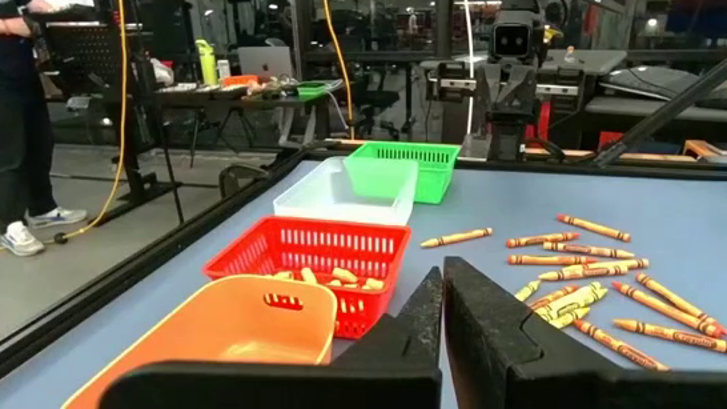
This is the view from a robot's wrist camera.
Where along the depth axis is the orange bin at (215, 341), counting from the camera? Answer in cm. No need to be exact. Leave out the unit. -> 33
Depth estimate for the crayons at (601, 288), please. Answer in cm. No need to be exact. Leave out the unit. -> 39
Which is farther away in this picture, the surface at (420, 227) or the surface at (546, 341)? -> surface at (420, 227)
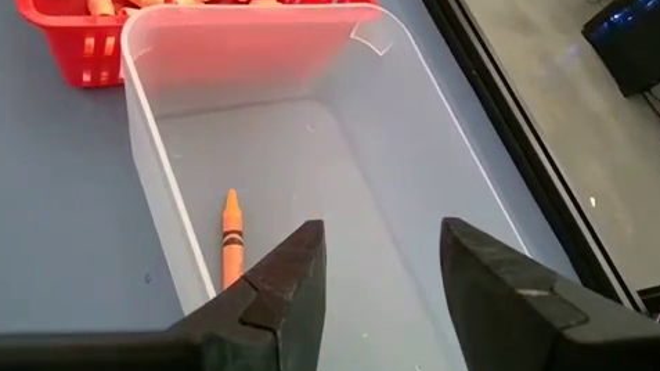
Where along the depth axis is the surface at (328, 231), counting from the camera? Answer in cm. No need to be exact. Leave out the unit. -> 22
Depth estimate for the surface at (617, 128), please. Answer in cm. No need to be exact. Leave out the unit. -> 204
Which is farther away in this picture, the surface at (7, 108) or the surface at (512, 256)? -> surface at (7, 108)
